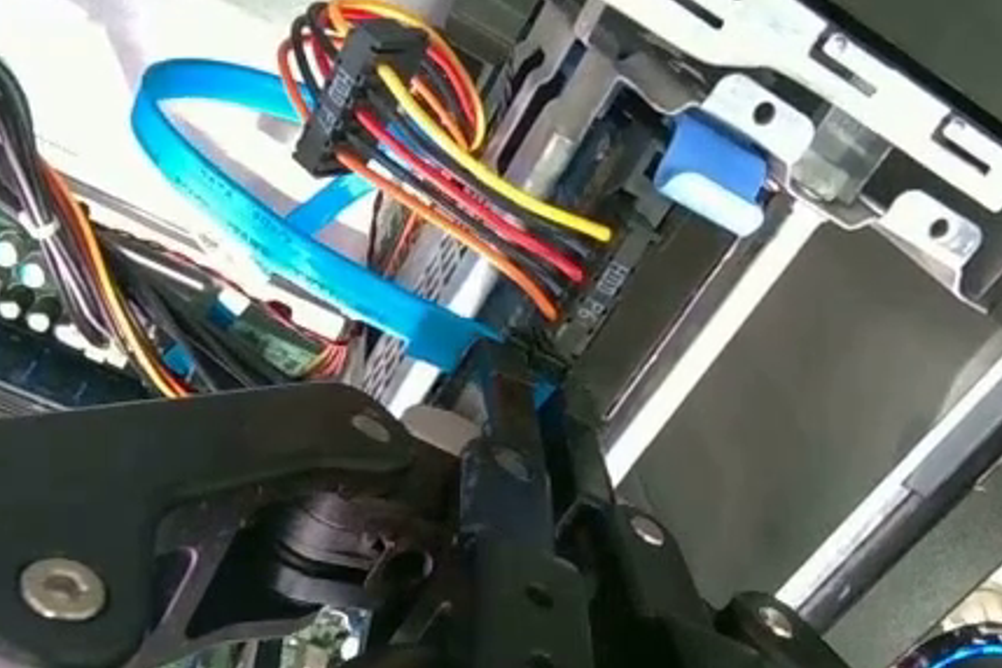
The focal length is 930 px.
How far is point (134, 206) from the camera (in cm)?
29.4
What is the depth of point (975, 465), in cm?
15.4
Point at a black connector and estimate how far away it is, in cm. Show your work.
Pixel: (374, 45)
Edges: (306, 167), (401, 25)
Span in the image = √((401 − 306)² + (167 − 25)²) = 171 px
True span ≈ 2.6 cm
Distance = focal length × true span ÷ span in the image = 930 × 2.6 ÷ 171 = 14.1 cm
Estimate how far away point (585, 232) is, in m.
0.15
